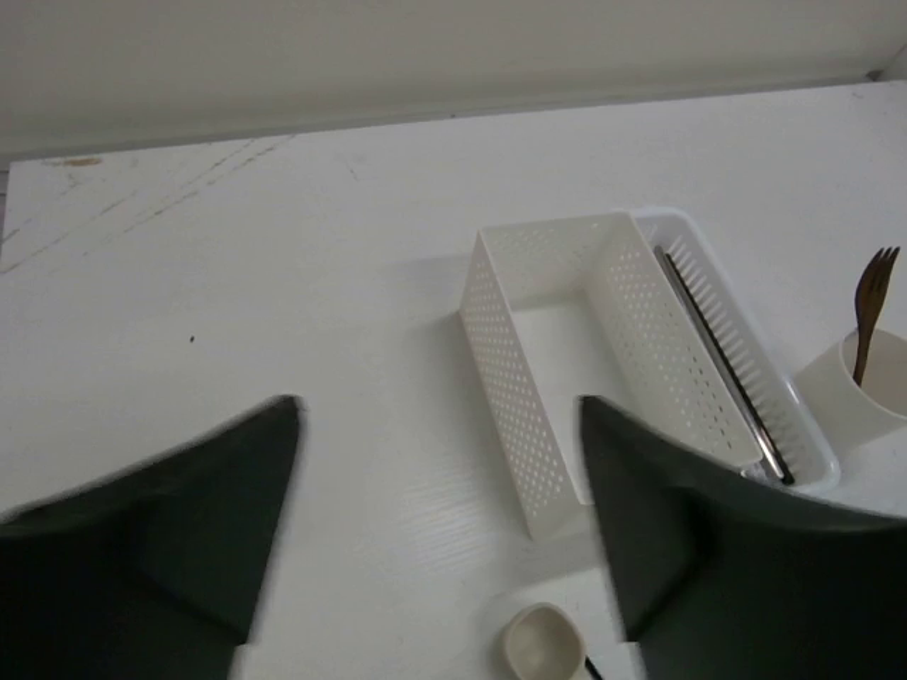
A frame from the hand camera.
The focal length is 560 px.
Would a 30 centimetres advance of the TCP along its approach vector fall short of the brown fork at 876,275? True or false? False
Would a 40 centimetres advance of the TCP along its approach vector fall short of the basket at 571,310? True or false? False
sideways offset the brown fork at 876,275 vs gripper Around 299 millimetres to the right.
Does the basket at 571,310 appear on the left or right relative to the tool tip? From what I can see, right.
